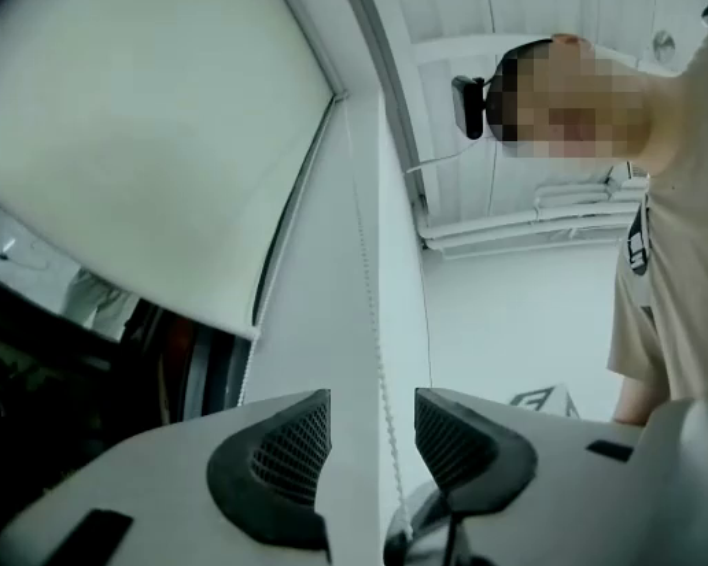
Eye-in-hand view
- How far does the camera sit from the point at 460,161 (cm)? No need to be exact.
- 137 cm
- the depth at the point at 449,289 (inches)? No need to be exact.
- 70 in
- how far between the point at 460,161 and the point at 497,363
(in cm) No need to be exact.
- 164 cm
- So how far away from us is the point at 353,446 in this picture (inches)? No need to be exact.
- 8 in
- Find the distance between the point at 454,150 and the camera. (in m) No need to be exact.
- 1.30 m
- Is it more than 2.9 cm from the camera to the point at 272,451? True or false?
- True
